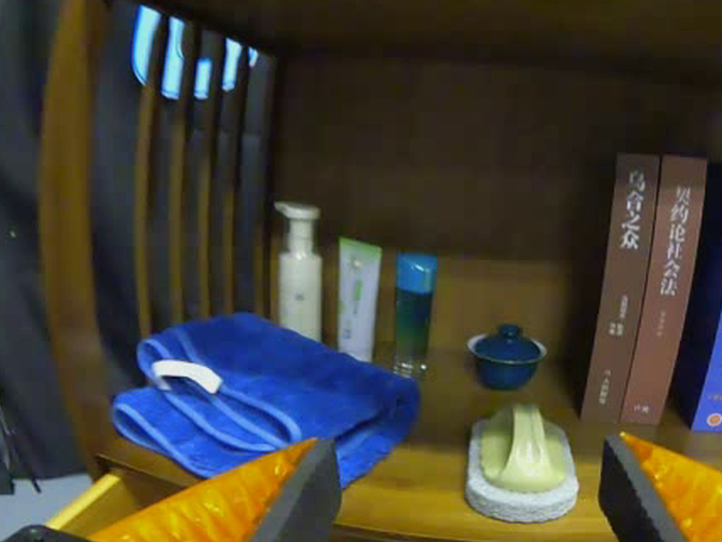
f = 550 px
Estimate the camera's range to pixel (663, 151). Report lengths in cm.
52.8 centimetres

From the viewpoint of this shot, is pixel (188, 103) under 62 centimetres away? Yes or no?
Yes

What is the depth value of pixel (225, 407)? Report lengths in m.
0.374 metres

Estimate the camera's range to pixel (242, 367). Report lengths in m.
0.414 metres

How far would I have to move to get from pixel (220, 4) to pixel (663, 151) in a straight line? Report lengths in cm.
48.1 centimetres

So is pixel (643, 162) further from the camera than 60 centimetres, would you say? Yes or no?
No

